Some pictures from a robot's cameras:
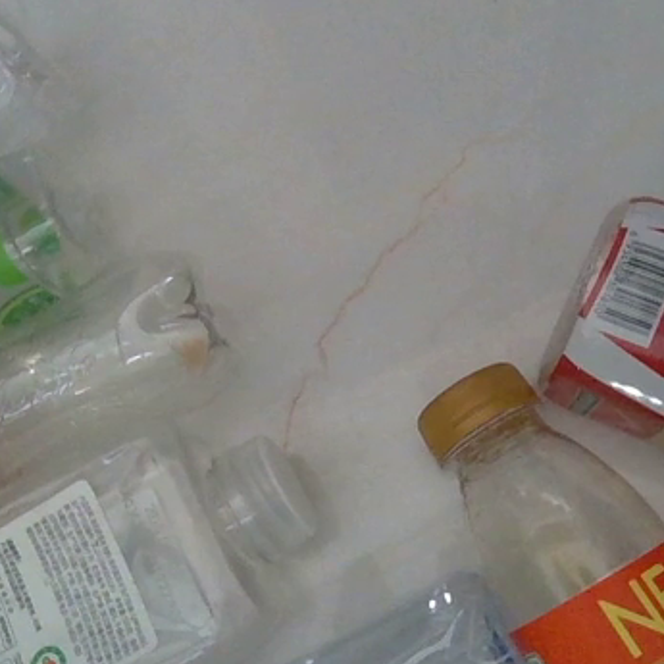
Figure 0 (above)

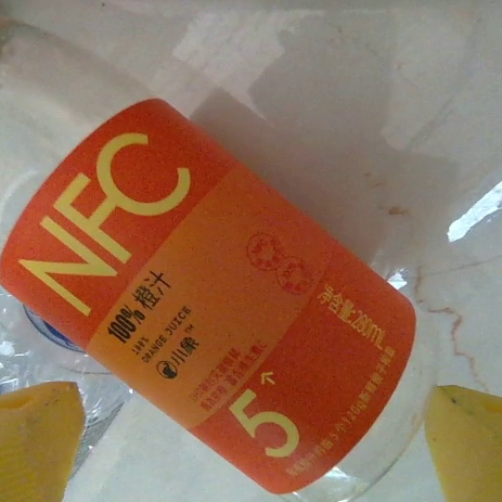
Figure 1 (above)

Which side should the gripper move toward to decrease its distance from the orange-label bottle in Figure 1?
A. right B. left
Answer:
B. left
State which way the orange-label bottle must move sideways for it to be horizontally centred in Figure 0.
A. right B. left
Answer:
B. left
